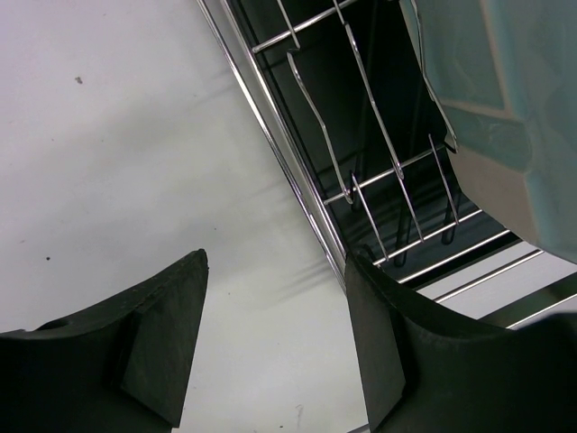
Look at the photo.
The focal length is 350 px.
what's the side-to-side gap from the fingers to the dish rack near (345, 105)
0.05 metres right
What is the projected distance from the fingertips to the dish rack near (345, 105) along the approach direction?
0.15 metres
